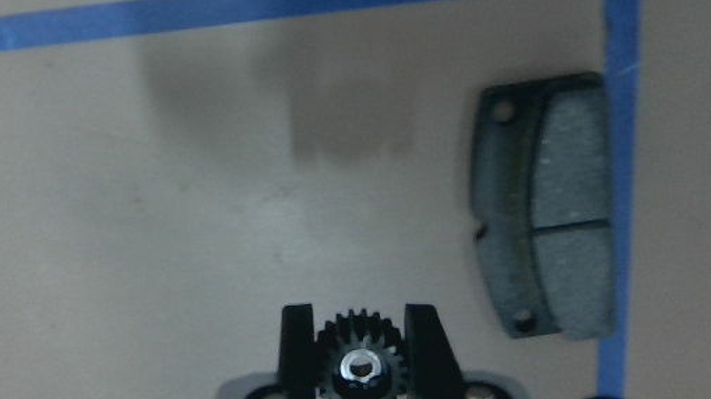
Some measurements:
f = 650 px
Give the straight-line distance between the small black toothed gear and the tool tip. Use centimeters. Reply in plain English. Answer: Around 1.2 cm, I'd say.
